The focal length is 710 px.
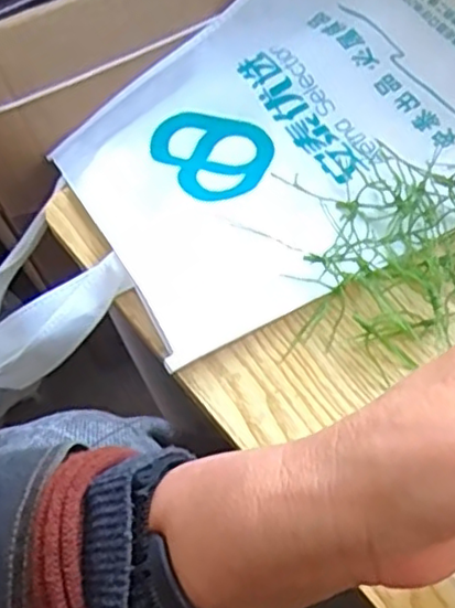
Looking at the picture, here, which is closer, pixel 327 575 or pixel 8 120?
pixel 327 575

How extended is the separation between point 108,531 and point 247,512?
51 millimetres

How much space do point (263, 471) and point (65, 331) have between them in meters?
0.265

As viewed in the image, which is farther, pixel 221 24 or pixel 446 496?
pixel 221 24

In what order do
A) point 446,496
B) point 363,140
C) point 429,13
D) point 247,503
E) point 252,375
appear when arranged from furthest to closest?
point 429,13 > point 363,140 > point 252,375 > point 247,503 > point 446,496

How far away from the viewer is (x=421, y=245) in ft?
1.388

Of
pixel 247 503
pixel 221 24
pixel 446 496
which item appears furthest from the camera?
pixel 221 24

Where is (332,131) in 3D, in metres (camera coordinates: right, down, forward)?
(0.077, -0.125, 0.509)

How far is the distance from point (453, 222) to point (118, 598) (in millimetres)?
305

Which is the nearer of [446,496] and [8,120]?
[446,496]

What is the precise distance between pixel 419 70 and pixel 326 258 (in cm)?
20.4

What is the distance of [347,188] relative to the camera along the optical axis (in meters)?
0.465

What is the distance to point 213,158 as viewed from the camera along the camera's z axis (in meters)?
0.506

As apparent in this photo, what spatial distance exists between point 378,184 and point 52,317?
22.2 centimetres

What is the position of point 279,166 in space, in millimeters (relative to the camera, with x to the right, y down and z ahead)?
(37, -94, 485)

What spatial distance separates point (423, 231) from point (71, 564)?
0.949 ft

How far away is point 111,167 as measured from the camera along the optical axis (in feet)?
1.692

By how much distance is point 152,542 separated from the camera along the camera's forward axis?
23.0 cm

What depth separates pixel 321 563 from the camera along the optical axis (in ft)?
0.688

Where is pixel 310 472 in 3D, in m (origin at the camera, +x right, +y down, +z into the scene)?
(0.025, 0.051, 0.209)

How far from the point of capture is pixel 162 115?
537mm

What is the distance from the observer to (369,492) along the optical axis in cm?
19.5

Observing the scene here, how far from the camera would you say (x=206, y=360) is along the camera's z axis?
417 mm
